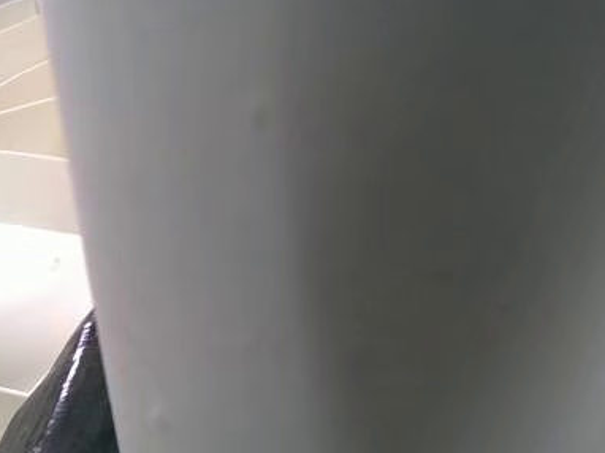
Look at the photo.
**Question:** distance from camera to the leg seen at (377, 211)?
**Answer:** About 0.049m

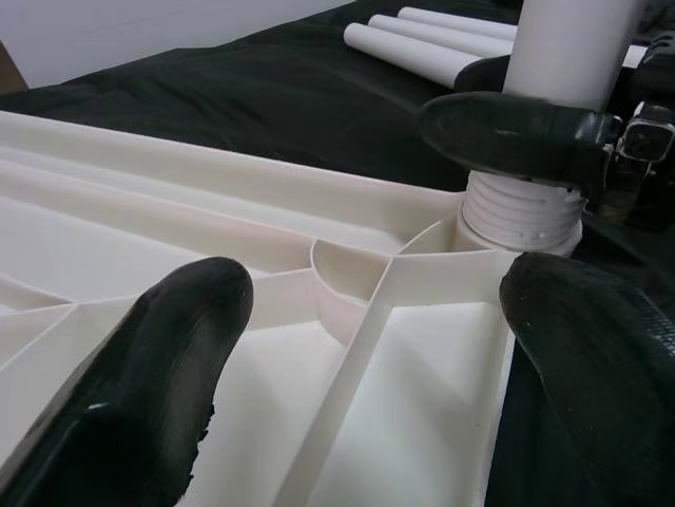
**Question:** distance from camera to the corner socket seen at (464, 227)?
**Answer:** About 0.184m

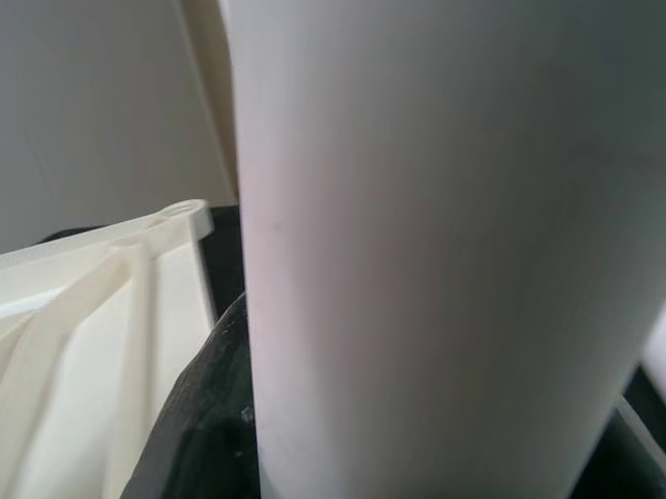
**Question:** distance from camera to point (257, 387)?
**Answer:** About 0.063m

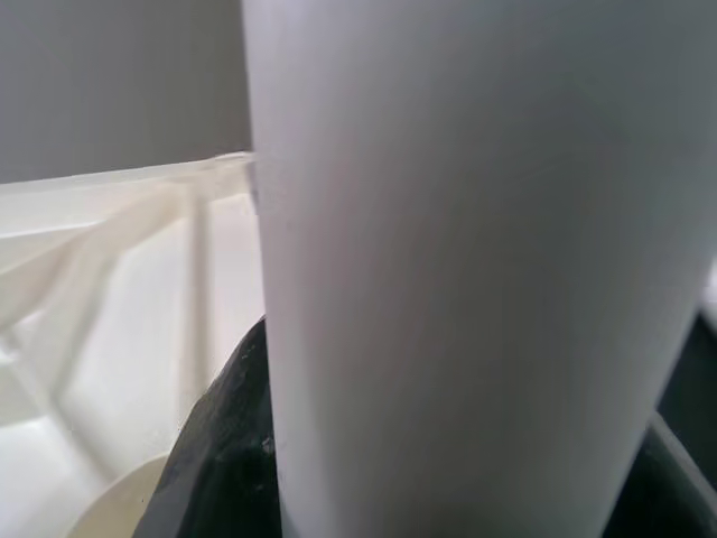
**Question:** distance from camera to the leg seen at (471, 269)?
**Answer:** About 0.047m

